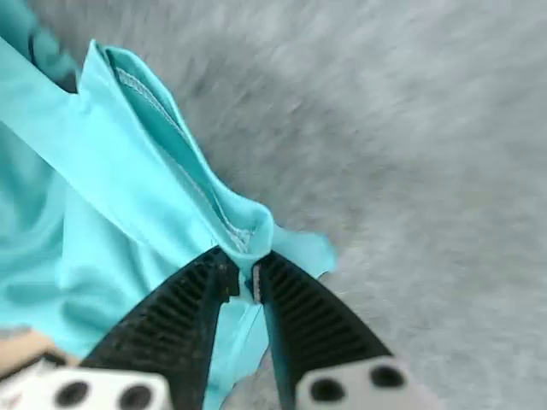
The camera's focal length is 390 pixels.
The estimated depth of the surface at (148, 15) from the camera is 20.3cm.
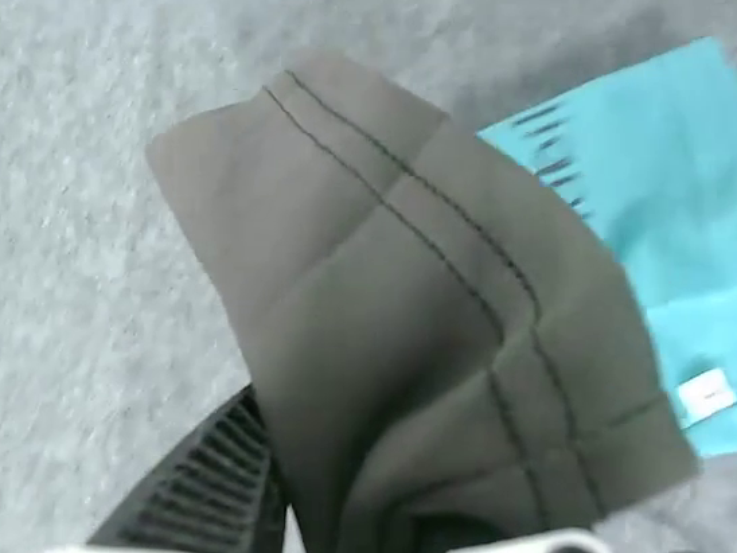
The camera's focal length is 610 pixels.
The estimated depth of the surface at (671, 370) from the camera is 22.6cm.
